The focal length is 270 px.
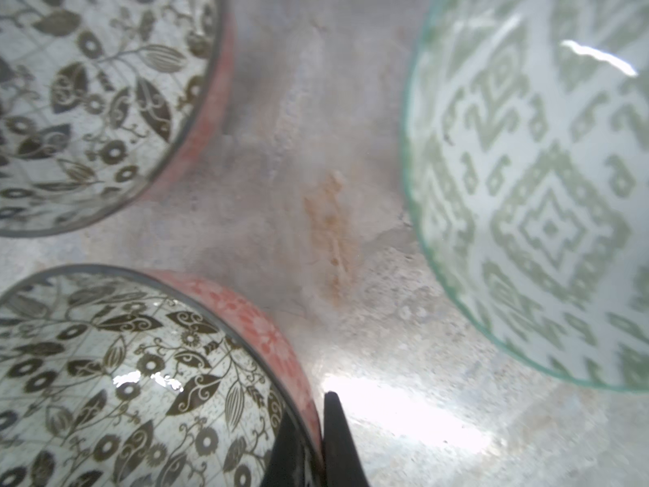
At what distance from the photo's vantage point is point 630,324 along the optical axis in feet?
0.269

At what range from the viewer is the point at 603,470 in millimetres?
130

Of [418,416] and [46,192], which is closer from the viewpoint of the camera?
[46,192]

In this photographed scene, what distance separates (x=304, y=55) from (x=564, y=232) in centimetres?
12.3

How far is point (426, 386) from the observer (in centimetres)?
13.0

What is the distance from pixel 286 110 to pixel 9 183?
3.89 inches

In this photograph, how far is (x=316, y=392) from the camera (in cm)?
13.3

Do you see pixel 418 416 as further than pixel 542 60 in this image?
Yes

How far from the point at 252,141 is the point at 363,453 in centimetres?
15.0

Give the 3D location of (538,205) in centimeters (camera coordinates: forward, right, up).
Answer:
(11.1, 8.5, 1.4)

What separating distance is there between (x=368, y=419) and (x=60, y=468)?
12.7 centimetres

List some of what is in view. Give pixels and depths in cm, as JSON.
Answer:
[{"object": "dark floral bowl", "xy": [125, 380], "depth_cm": 11.7}]

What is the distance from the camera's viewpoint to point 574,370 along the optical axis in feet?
0.232

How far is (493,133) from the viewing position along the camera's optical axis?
10.8 cm

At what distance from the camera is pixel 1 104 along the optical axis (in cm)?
10.0

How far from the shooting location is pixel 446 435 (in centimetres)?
13.2

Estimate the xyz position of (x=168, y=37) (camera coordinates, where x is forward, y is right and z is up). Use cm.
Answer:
(10.9, -6.2, 7.7)
